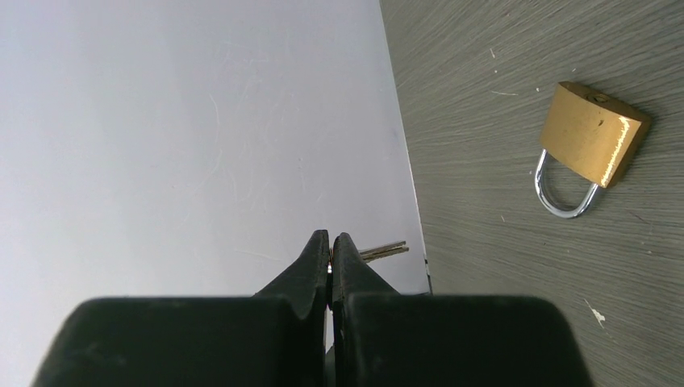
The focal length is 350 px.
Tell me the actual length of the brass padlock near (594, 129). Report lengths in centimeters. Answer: 9.8
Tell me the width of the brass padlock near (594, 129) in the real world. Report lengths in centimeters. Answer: 6.1
